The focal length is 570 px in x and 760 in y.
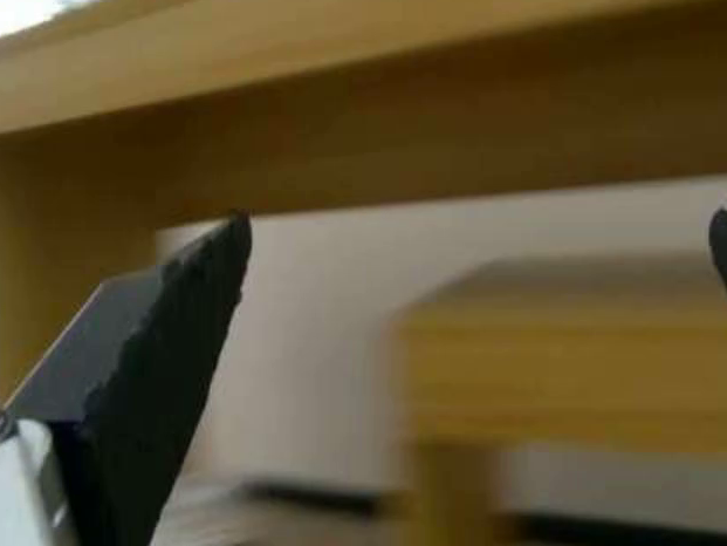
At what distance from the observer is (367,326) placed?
1339mm

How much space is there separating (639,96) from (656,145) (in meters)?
0.057

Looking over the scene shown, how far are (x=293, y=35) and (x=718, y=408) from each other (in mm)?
486

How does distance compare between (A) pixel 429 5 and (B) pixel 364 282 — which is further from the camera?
(B) pixel 364 282

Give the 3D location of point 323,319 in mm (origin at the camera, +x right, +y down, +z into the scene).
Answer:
(-89, 80, 1376)

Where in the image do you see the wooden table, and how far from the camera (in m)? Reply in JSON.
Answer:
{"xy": [532, 4], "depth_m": 0.483}

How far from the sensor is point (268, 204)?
101.8 centimetres

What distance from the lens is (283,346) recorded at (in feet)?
4.664

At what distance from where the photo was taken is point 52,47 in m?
0.697

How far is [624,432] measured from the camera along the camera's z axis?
20.58 inches

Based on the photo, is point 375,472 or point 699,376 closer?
point 699,376

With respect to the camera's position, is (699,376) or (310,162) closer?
(699,376)

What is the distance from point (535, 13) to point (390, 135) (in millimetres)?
440

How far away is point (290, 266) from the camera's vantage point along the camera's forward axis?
1.387 meters

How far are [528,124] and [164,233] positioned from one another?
682mm

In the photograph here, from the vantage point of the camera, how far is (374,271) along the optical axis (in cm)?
131.9

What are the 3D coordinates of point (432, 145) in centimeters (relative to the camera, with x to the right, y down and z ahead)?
(10.9, -14.9, 88.3)

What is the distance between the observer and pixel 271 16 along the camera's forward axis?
585 mm
